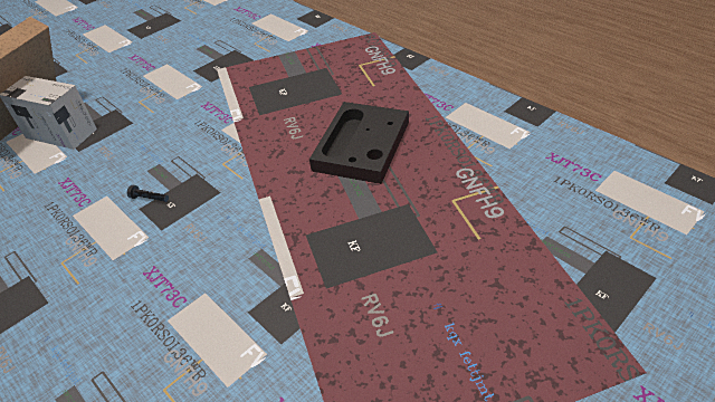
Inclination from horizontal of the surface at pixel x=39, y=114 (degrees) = 90
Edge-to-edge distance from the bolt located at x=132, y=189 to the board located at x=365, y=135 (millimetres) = 157
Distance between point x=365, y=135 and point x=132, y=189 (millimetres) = 264
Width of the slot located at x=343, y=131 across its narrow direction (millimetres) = 26
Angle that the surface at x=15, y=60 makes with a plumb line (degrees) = 24
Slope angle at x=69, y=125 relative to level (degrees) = 90
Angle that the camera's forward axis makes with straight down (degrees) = 45
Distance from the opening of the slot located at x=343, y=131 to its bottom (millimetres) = 16
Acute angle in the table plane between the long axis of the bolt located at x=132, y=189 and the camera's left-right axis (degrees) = 18
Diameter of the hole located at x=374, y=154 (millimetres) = 18
